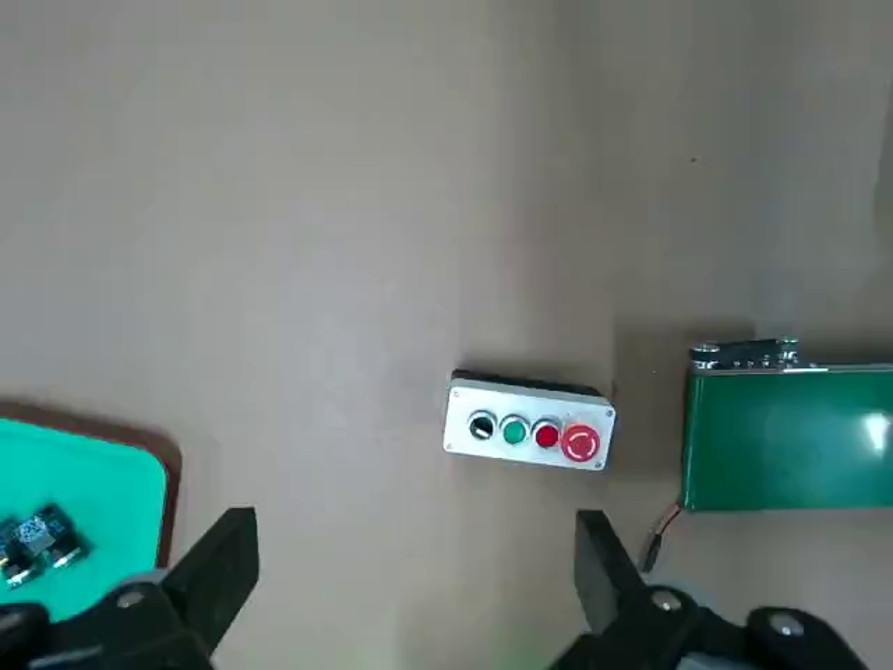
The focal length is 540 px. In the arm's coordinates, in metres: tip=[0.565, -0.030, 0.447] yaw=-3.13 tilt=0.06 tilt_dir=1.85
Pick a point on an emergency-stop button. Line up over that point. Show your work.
Emergency-stop button: pixel (581, 440)
Where the gripper would land: (441, 314)
Offset right in the picture: about 0.139 m
Offset up in the picture: about -0.117 m
Picture right, in the arm's axes = (cos(yaw), sin(yaw)) = (cos(-3.13), sin(-3.13)) = (-1.000, -0.012)
Picture up, in the arm's axes = (-sin(yaw), cos(yaw)) = (0.012, -1.000)
Move = offset right * picture right + offset up * picture up = 0.139 * (-1.000, -0.012) + (-0.117) * (0.012, -1.000) = (-0.140, 0.115) m
Goal = tip + move = (0.565, -0.030) + (-0.140, 0.115) = (0.425, 0.085) m
Length of the move = sqrt((-0.140)^2 + 0.115^2) = 0.181 m
Lined up before moving (within 0.02 m)? 0.181 >= 0.02, so no
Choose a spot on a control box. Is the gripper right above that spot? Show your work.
Control box: pixel (500, 418)
Where the gripper would land: (441, 314)
Offset right in the picture: about 0.059 m
Offset up in the picture: about -0.098 m
Picture right, in the arm's axes = (cos(yaw), sin(yaw)) = (cos(-3.13), sin(-3.13)) = (-1.000, -0.012)
Picture up, in the arm's axes = (-sin(yaw), cos(yaw)) = (0.012, -1.000)
Move = offset right * picture right + offset up * picture up = 0.059 * (-1.000, -0.012) + (-0.098) * (0.012, -1.000) = (-0.060, 0.097) m
Goal = tip + move = (0.565, -0.030) + (-0.060, 0.097) = (0.505, 0.067) m
Length of the move = sqrt((-0.060)^2 + 0.097^2) = 0.114 m
Lined up (within 0.02 m)? 0.114 >= 0.02, so no
